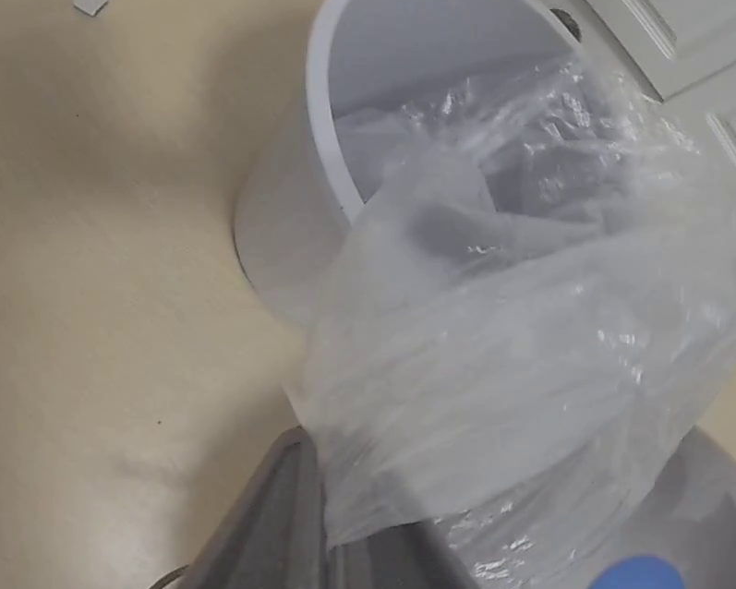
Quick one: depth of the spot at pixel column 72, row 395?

~0.323 m

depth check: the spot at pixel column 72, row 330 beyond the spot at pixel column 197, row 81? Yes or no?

No

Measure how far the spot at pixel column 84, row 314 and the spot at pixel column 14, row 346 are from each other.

~0.059 m

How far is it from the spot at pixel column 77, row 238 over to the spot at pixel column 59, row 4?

~0.230 m

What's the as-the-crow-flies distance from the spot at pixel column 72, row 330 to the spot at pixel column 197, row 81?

~0.246 m

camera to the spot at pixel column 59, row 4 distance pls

~0.333 m

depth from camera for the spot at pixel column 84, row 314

~0.333 m

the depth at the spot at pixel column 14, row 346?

~0.305 m

